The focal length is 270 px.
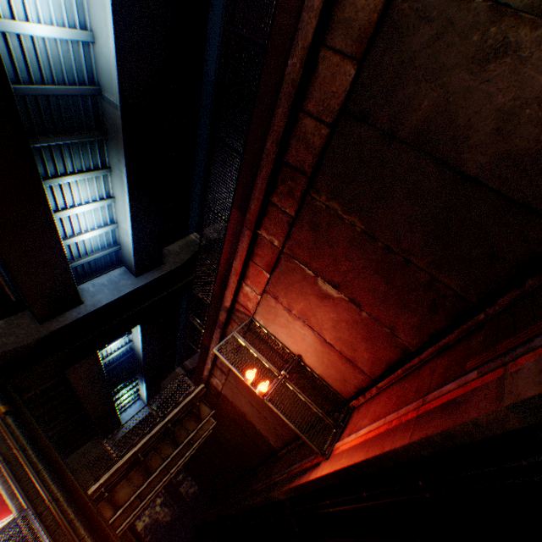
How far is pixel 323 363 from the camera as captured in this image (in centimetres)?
962

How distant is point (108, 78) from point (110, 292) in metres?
11.4

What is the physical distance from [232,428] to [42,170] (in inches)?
708

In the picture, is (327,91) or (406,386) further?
(406,386)

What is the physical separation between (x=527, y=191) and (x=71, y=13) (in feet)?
47.1

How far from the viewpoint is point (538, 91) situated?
3967 millimetres

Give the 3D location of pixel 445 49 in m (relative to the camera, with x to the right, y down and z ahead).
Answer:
(2.79, -3.55, 4.35)

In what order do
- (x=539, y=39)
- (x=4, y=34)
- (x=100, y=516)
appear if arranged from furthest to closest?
(x=100, y=516)
(x=4, y=34)
(x=539, y=39)

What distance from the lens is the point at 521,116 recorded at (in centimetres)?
418

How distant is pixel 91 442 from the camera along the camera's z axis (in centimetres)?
3186

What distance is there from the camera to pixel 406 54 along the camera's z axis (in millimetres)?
4645

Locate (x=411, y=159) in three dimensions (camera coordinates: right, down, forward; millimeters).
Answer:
(2741, -2178, 5301)

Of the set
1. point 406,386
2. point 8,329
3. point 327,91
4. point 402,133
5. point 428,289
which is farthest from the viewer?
point 8,329

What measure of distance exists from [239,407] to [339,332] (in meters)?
10.6

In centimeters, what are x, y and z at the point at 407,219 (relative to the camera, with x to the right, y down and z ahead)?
(293, -110, 581)

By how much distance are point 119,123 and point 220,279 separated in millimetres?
7806

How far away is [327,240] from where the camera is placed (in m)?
7.27

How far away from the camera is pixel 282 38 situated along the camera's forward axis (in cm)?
587

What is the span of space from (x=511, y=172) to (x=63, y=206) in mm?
16641

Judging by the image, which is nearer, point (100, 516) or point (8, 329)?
point (100, 516)

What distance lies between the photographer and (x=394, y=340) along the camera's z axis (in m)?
7.39

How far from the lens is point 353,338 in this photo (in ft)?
27.0
